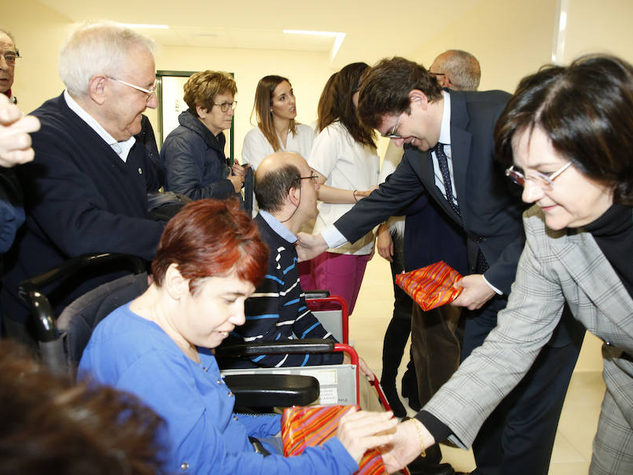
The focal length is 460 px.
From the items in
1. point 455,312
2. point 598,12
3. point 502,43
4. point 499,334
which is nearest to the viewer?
point 499,334

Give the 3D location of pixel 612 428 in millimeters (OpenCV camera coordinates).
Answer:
(783, 505, 1203)

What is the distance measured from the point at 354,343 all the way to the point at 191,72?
6.58 m

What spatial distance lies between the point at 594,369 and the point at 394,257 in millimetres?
1473

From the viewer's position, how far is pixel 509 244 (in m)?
1.72

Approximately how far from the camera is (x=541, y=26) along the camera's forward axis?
3.67 m

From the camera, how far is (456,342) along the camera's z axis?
7.01 feet

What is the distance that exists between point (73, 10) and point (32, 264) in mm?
6375

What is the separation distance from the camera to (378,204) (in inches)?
86.4

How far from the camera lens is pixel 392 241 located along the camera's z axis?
273cm

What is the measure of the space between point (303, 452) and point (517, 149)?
827 millimetres

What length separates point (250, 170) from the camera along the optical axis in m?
2.88

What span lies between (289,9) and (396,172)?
4.54 m

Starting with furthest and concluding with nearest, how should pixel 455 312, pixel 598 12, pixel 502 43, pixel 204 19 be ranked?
pixel 204 19 > pixel 502 43 > pixel 598 12 > pixel 455 312

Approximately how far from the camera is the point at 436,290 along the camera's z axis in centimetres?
175

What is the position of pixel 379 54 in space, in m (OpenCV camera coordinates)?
(1.11, -3.24, 8.16)

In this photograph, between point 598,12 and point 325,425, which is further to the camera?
point 598,12

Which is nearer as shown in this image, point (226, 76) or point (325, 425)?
point (325, 425)

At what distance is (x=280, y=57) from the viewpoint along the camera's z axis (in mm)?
8825

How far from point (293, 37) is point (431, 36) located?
2296mm

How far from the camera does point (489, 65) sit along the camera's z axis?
4783 mm

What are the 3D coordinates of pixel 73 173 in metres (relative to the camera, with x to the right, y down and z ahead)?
(-0.70, -0.18, 1.36)

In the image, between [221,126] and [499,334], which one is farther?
[221,126]
